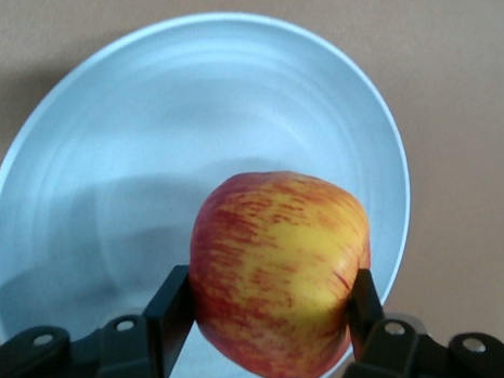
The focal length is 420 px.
<question>I'm about to grab the apple at (278, 272). How wide is it?</question>
<answer>Roughly 2.1 inches.</answer>
<question>For the apple at (278, 272) and the blue plate at (165, 130), which is farther from the camera?</question>
<answer>The blue plate, I'd say.</answer>
